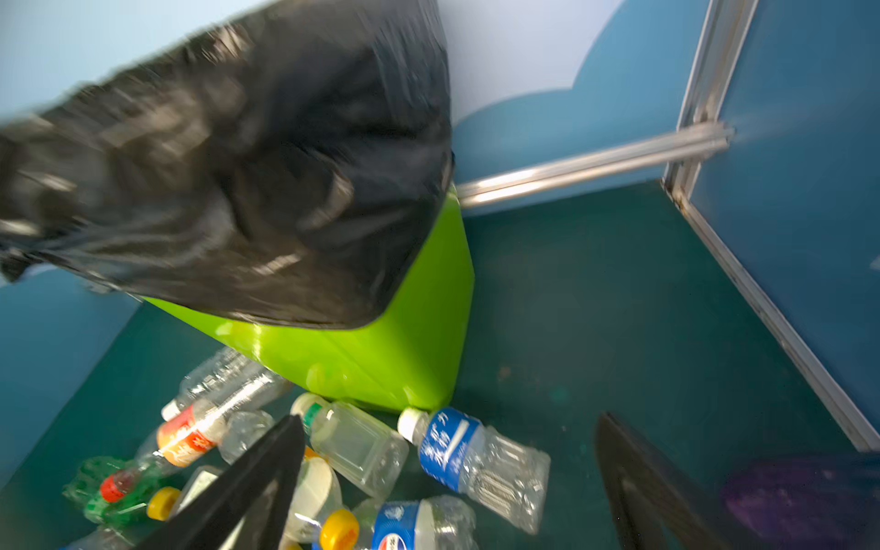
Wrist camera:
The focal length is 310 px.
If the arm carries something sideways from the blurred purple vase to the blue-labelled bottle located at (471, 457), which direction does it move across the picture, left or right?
left
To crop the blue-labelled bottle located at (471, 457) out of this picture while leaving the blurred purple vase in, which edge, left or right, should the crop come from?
left
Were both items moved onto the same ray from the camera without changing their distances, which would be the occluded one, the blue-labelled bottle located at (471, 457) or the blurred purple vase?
the blue-labelled bottle
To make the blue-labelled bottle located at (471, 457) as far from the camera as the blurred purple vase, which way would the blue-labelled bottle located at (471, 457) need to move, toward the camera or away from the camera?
toward the camera
